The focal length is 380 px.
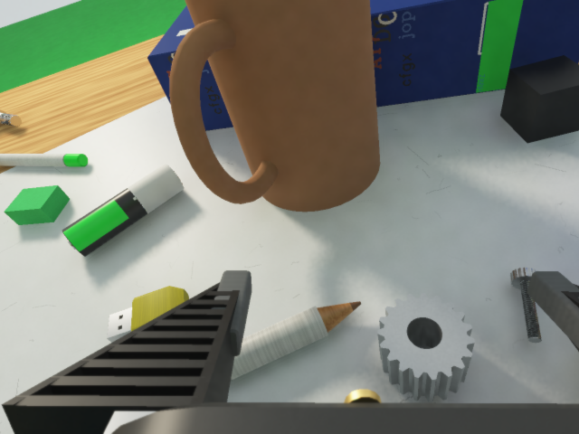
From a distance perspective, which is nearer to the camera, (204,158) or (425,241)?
(204,158)

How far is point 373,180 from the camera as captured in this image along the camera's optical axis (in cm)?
20.1

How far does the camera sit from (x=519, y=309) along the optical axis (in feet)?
0.453

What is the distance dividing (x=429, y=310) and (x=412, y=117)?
0.145m

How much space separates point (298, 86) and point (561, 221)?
12.4cm

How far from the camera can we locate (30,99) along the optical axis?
396 millimetres

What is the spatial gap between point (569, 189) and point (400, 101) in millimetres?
110

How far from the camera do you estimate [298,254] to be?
0.586 feet

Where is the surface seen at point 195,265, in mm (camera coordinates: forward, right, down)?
(188, -46, 24)

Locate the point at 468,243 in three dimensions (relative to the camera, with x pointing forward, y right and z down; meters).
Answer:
(0.162, 0.077, 0.012)

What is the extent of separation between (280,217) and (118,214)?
0.287 ft

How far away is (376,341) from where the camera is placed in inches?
5.60

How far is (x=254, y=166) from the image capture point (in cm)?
19.2

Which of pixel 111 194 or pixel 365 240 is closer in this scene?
pixel 365 240

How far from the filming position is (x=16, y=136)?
1.117 ft

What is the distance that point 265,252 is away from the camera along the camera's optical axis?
184 mm

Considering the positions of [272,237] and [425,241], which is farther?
[272,237]
